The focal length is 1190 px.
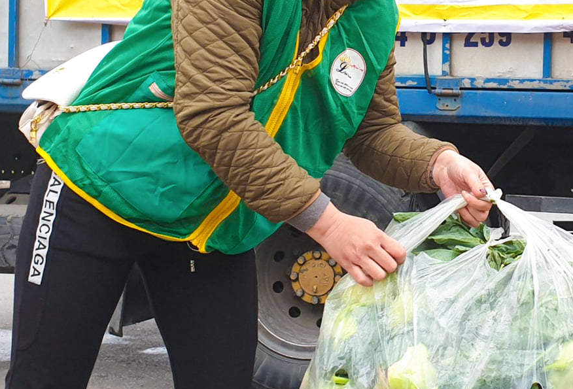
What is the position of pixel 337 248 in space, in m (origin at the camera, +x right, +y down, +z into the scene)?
(0.09, 0.09, 2.10)

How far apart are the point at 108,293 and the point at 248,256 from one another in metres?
0.30

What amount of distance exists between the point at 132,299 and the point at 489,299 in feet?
10.5

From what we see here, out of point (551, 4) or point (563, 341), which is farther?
point (551, 4)

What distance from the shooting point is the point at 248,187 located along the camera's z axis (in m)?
2.03

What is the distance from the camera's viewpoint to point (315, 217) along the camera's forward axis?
81.7 inches

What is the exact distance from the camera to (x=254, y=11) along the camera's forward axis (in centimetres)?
206

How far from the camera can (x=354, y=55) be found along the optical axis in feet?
7.41

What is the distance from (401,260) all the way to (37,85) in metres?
0.80

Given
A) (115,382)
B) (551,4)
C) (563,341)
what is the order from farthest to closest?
1. (115,382)
2. (551,4)
3. (563,341)

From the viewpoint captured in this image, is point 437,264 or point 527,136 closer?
point 437,264

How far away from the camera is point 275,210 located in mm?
2033

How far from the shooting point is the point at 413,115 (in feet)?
16.2

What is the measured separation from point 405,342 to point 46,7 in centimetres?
357

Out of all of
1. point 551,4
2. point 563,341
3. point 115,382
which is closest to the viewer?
point 563,341

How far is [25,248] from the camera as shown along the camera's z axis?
7.51 feet

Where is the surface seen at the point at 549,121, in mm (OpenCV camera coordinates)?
(1079, -297, 4818)

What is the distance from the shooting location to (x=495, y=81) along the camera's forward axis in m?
4.82

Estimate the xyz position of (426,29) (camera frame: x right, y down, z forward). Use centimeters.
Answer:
(57, -67, 480)

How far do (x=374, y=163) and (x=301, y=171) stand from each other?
20.0 inches

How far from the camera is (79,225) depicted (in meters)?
2.25

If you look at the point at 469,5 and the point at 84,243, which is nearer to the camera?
the point at 84,243

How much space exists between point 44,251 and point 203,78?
0.49 meters
